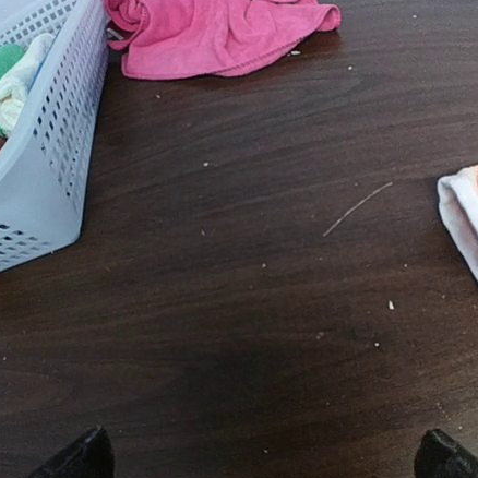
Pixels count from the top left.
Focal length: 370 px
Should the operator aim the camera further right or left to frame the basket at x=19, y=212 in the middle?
Left.
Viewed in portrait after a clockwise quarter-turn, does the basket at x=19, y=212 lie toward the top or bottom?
Top.
